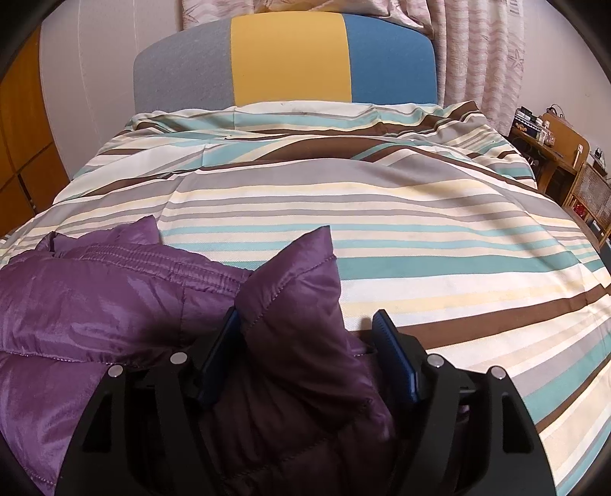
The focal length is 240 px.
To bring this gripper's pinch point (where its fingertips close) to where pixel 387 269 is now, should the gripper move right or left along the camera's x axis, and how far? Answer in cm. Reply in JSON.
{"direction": "right", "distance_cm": 5.2}

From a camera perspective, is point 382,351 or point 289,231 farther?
point 289,231

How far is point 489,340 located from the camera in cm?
10.7

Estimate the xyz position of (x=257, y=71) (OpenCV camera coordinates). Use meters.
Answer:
(-0.149, -0.570, 0.555)

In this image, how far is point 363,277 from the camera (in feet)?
0.463

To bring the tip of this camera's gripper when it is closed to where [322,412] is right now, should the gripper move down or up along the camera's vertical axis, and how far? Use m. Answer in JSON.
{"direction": "down", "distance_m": 0.024}

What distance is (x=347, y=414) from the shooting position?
7.0 cm

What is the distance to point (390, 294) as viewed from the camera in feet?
0.435

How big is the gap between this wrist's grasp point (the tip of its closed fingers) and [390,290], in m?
0.053

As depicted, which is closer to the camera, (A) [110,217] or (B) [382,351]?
(B) [382,351]

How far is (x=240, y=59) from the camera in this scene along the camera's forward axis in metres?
0.522

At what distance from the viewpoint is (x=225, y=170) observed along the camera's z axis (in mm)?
239

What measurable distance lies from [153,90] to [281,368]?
0.894 m

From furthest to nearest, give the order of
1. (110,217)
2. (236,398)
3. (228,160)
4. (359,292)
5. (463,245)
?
(228,160), (110,217), (463,245), (359,292), (236,398)

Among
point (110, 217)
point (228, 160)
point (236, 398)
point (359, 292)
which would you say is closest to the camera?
point (236, 398)

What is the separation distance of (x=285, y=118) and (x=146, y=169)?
43.3 cm

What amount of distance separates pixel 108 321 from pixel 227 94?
751 mm

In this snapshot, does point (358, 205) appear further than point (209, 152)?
No

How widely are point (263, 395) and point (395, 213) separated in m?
0.164

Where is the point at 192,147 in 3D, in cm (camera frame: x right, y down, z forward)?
(-19.2, -18.2, 33.5)

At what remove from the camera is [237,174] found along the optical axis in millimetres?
228

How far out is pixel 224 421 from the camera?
0.233 feet

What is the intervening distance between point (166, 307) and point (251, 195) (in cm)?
13.3

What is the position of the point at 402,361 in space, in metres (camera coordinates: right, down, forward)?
(0.035, 0.038, 0.073)

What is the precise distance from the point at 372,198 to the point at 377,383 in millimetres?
152

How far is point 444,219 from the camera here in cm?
18.0

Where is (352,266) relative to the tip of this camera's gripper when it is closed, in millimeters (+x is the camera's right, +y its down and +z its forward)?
(28, -29, 18)
